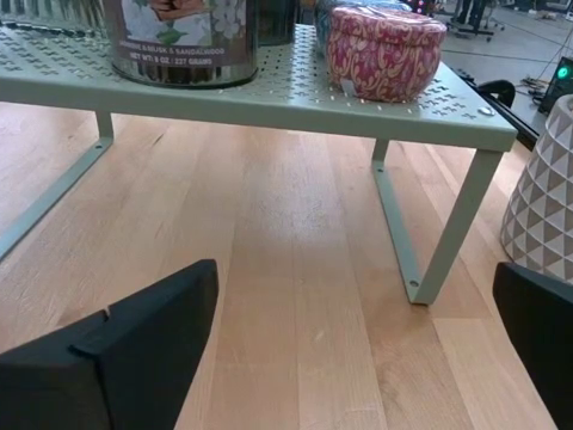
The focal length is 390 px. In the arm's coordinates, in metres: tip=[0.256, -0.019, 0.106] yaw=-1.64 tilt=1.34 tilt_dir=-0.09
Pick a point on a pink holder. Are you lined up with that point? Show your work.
Pink holder: at (386, 41)
Where the gripper would land if lowered straight down: below the image
Error right in the image ≈ 0.013 m
Error up in the image ≈ 0.119 m
Image right, in the arm's axes = (cos(yaw), sin(yaw)) = (cos(-1.64), sin(-1.64)) = (-0.069, -0.998)
Image up, in the arm's axes = (-sin(yaw), cos(yaw)) = (0.998, -0.069)
Move = error right × image right + error up × image up = 0.013 × (-0.069, -0.998) + 0.119 × (0.998, -0.069) = (0.118, -0.021) m
New position = tip + move = (0.256, -0.019) + (0.118, -0.021) = (0.374, -0.040) m
Length of the move = √(0.118² + (-0.021)²) = 0.120 m
Lined up (within 0.02 m)? 0.120 ≥ 0.02, so no
